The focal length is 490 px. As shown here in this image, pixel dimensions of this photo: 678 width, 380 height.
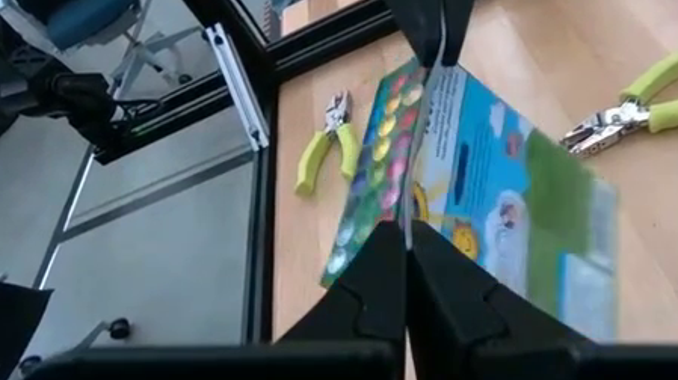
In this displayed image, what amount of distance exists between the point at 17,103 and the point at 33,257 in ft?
6.584

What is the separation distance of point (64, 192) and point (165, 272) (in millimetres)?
1071

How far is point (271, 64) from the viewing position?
0.605 meters

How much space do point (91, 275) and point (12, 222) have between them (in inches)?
35.86

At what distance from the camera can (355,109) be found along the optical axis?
52.4cm

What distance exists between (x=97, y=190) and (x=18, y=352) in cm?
132.4

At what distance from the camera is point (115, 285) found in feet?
6.251

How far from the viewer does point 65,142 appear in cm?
288.5

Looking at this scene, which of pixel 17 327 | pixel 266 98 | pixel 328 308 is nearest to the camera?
pixel 328 308

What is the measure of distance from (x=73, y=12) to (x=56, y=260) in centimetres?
118.2

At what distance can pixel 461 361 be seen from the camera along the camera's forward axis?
0.206ft

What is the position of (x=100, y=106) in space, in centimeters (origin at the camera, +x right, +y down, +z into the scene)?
(-31.5, -11.2, 65.6)

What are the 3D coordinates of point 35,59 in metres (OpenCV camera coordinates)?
(-0.366, -0.158, 0.595)

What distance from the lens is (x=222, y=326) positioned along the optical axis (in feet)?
5.094

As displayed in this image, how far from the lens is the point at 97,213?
2.264m

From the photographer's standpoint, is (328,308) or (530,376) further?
(328,308)

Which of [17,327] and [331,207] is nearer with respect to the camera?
[331,207]

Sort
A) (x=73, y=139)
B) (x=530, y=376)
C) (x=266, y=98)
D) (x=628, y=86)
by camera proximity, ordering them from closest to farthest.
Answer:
(x=530, y=376)
(x=628, y=86)
(x=266, y=98)
(x=73, y=139)

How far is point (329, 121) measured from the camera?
1.661 ft

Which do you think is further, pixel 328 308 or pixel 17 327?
pixel 17 327

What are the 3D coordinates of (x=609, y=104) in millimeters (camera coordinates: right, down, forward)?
(217, -68, 380)

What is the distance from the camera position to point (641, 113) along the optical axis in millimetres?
343

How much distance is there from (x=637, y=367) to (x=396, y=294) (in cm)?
4.0
